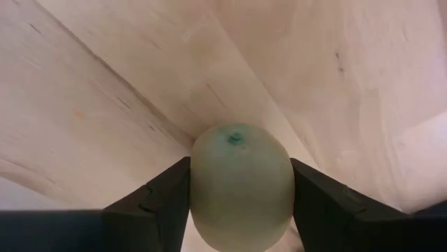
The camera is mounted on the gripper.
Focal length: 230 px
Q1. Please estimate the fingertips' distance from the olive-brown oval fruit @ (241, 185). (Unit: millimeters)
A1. 27 mm.

